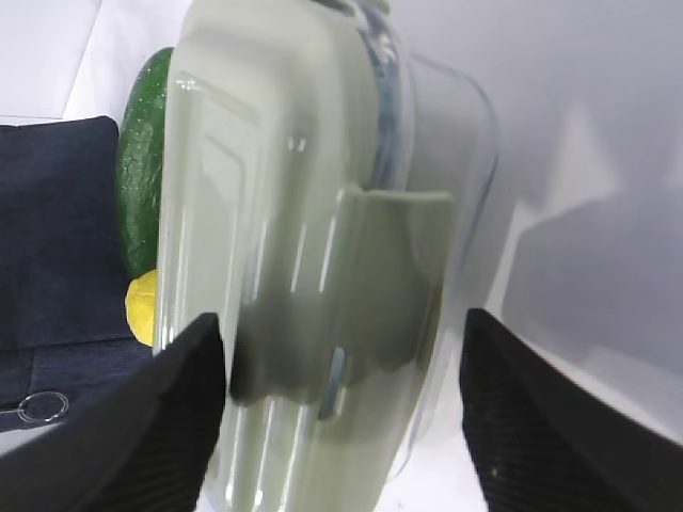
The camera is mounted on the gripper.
The box near <300, 213> is how far from the spot at pixel <525, 45> (millimetres)?

about 69 millimetres

how far is it the spot at pixel <197, 410> to the spot at pixel <317, 239>
In millimetres, please.

about 40 millimetres

What's nearer the camera in this picture, the box near <300, 213> or the spot at pixel <489, 304>?

the box near <300, 213>

Depth check: is the spot at pixel <197, 410> in front of the spot at pixel <20, 240> from the camera's point of view?

yes

Taking 100 millimetres as the threshold, is the spot at pixel <525, 45> beyond it from the camera?

yes

